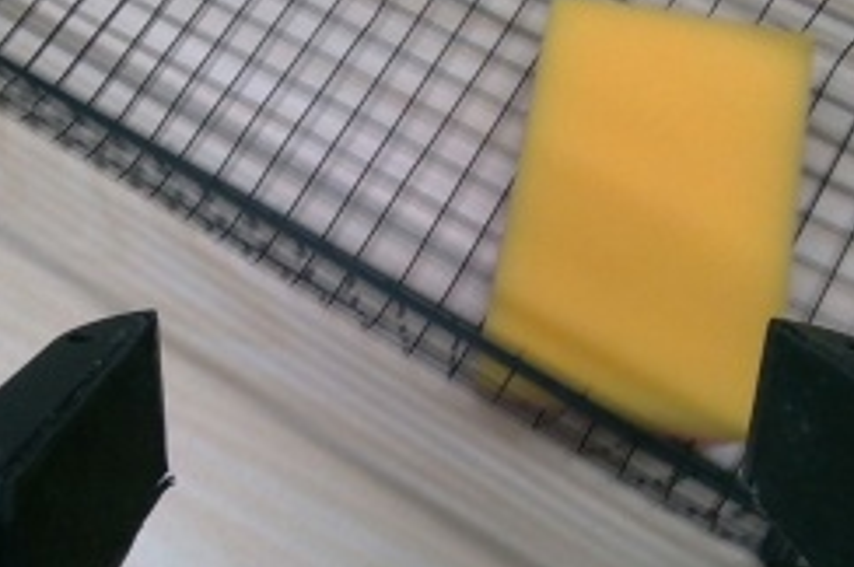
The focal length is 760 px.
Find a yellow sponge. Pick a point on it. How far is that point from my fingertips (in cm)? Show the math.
Where the fingertips would meet: pixel (439, 355), depth: about 11.2 cm
Yellow sponge: pixel (645, 253), depth: about 18.8 cm
Ahead = object depth - fingertip depth = 18.8 - 11.2 = 7.6 cm
Right of the fingertips: about 5.7 cm
Down from the fingertips: about -2.0 cm
Total distance = sqrt(ahead^2 + right^2 + down^2) = sqrt(7.6^2 + 5.7^2 + (-2.0)^2) = 9.7 cm
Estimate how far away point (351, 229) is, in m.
0.226
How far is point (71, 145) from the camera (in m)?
0.241
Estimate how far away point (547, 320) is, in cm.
18.7
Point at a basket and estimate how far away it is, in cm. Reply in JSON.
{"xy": [260, 40], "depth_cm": 24.5}
